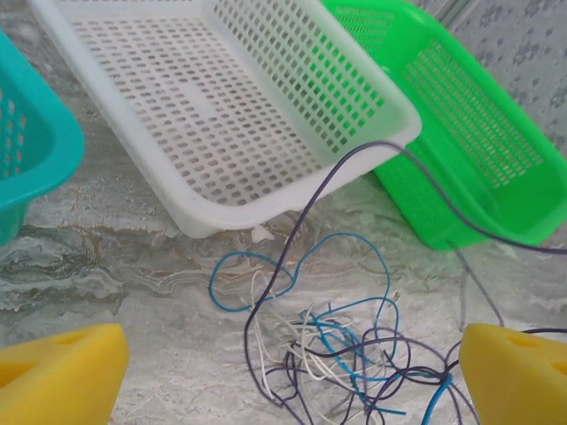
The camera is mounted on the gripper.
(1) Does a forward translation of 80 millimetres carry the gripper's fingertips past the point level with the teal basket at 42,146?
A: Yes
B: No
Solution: B: No
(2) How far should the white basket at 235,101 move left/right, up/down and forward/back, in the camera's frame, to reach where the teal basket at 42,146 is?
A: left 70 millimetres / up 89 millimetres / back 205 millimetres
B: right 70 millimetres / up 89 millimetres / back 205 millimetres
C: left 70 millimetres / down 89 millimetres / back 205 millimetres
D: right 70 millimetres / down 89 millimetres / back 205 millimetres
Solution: C: left 70 millimetres / down 89 millimetres / back 205 millimetres
